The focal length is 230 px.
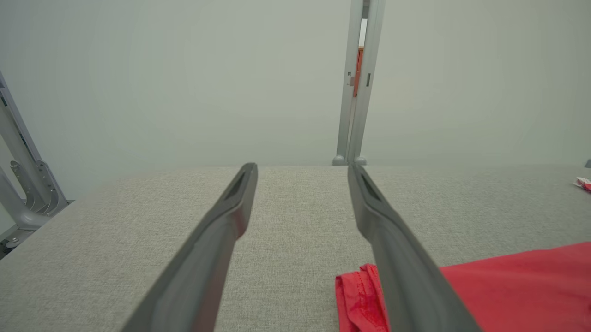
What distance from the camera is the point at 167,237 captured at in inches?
10.33

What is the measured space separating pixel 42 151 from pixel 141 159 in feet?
1.098

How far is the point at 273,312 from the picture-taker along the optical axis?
189 millimetres

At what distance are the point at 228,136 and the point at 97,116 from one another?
39.5 centimetres

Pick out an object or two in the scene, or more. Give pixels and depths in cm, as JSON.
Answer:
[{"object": "metal post", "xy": [365, 83], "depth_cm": 64.1}]

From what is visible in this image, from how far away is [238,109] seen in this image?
2.200 feet

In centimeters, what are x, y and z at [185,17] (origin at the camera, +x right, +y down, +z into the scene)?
(-27.8, -35.1, 56.0)

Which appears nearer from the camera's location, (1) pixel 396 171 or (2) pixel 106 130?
(1) pixel 396 171

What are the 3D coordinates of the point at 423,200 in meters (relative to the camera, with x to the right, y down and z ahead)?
(0.186, 0.063, 0.326)

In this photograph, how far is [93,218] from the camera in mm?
299

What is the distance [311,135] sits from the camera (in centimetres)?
71.6

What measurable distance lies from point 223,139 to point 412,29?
0.610m

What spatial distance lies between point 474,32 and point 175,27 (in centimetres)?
78.2

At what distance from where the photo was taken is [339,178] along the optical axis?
0.388m

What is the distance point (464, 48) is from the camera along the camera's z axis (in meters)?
0.599

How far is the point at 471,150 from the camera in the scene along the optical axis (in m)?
0.740

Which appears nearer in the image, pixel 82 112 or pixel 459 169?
pixel 459 169

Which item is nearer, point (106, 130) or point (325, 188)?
point (325, 188)
